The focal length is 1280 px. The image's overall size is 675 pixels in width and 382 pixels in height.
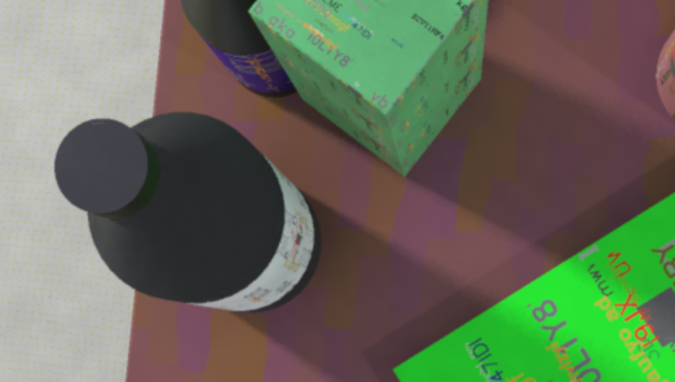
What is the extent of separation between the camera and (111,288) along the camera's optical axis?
62.96 inches

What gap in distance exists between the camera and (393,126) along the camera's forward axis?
0.542 metres

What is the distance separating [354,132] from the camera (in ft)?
2.172

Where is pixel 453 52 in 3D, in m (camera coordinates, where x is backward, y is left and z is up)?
(-0.547, -0.049, 0.059)

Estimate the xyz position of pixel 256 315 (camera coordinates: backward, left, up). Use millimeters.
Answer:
(-689, 44, -67)

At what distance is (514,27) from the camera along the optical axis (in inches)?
27.37

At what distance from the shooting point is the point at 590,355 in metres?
0.660

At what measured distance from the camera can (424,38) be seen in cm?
50.7

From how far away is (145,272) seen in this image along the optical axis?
487 mm

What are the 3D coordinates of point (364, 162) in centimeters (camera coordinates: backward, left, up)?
(-69.4, -1.4, 1.5)

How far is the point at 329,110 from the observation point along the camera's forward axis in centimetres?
65.3

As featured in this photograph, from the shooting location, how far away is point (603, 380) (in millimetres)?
658
